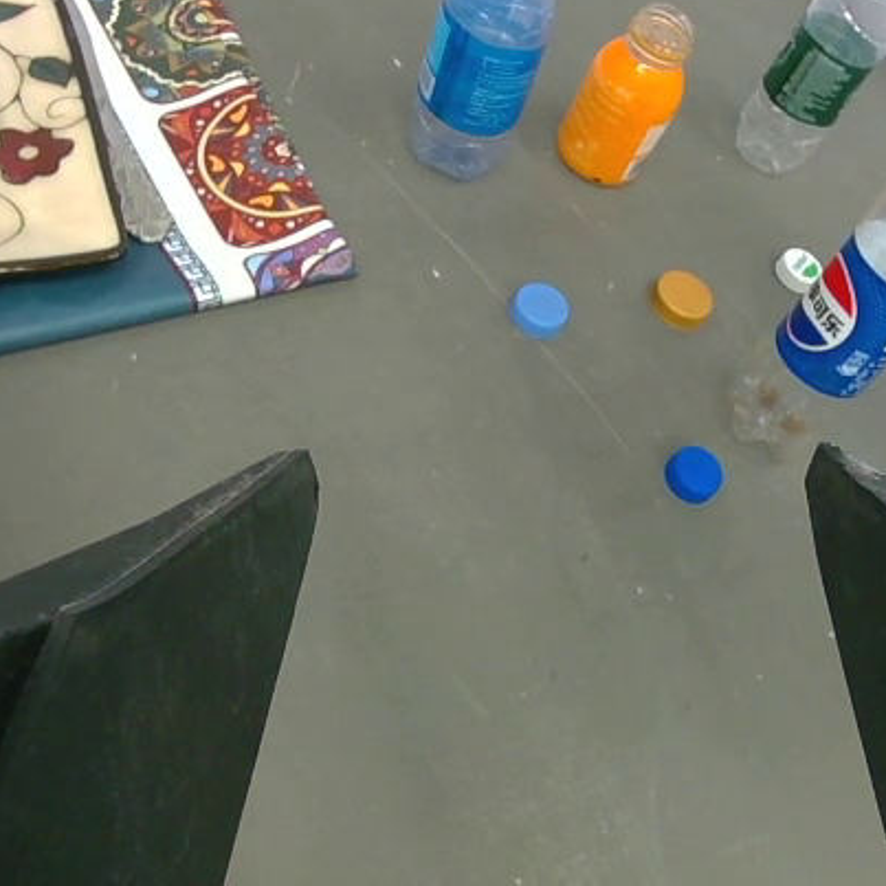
Question: Is it a move to the right to line the TCP up with the blue cap at (x=695, y=473)? Answer yes or no.
Answer: yes

Question: How far does the orange cap at (x=680, y=293) sit from the gripper fingertips? Use inches. Round it.
Answer: 16 inches

Question: How far should I advance the hand so its fingertips are level with the orange bottle? Use inches. Round it.
Answer: 15 inches

